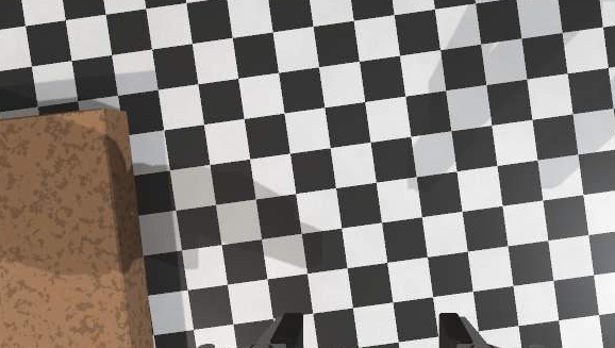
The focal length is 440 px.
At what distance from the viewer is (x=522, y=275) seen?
203 millimetres

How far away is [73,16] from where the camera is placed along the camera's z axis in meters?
0.224

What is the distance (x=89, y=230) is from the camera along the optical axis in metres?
0.207

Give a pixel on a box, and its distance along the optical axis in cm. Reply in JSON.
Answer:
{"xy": [34, 262], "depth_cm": 21.1}

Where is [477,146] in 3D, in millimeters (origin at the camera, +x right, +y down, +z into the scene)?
(81, -13, 202)

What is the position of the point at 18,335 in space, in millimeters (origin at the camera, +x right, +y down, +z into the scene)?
(-124, 70, 214)

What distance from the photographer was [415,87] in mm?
205

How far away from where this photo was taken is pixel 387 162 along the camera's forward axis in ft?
0.684

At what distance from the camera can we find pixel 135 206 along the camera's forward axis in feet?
0.731

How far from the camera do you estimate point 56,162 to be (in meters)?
0.207

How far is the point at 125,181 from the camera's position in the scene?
216 mm
